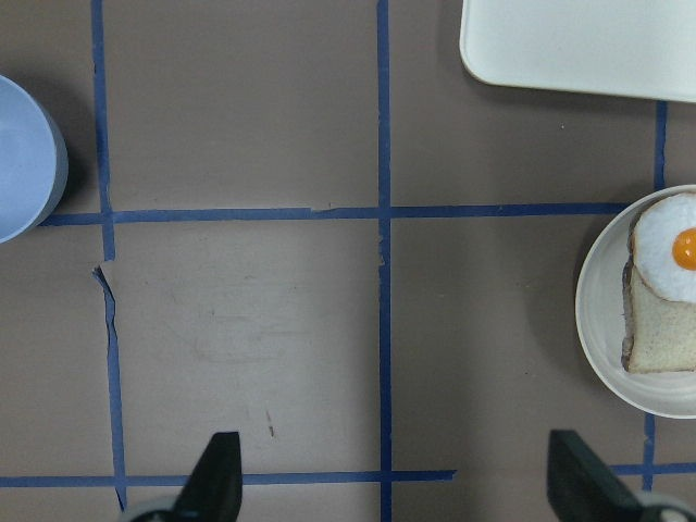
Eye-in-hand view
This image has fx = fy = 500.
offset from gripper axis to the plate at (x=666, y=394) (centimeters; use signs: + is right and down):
[26.8, 9.0]
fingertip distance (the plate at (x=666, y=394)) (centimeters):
39.6
